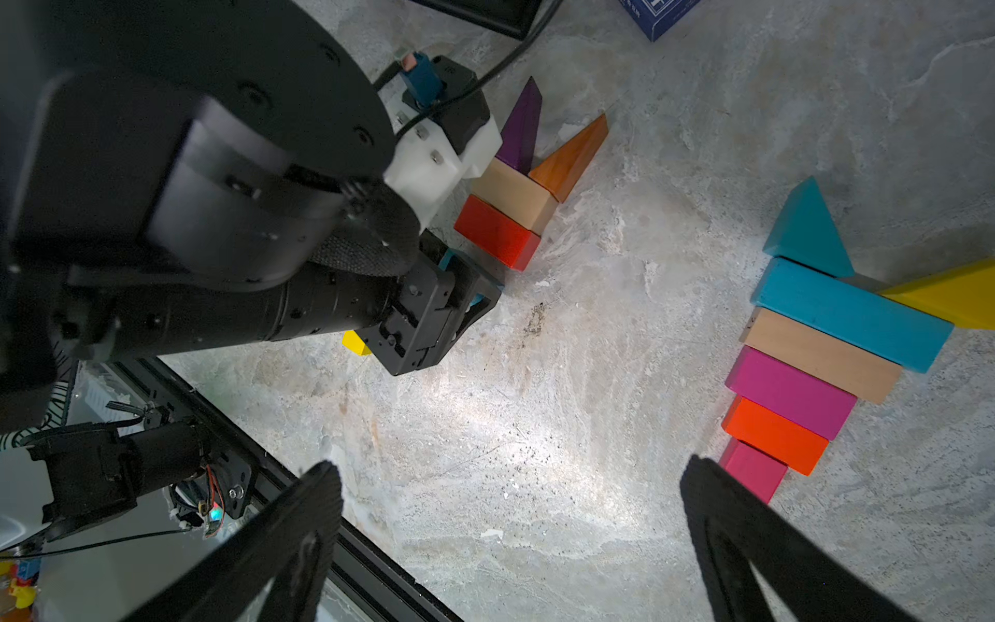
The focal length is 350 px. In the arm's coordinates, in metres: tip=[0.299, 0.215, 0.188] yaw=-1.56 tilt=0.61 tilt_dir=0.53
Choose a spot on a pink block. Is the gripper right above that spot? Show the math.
Pink block: at (806, 400)
Going straight down, the gripper lands at: (585, 392)
Error right in the image ≈ 0.133 m
Error up in the image ≈ 0.006 m (measured in the arm's xy plane; from this camera angle, the point appears below the landing spot)
Image right, in the arm's axes = (cos(yaw), sin(yaw)) = (cos(-1.56), sin(-1.56)) = (0.011, -1.000)
Image up, in the arm's axes = (-sin(yaw), cos(yaw)) = (1.000, 0.011)
Move = error right × image right + error up × image up = 0.133 × (0.011, -1.000) + 0.006 × (1.000, 0.011) = (0.007, -0.133) m
New position = tip + move = (0.299, 0.215) + (0.007, -0.133) = (0.306, 0.082) m
Length of the move = √(0.007² + (-0.133)²) = 0.133 m
Lined up (within 0.02 m)? 0.133 ≥ 0.02, so no
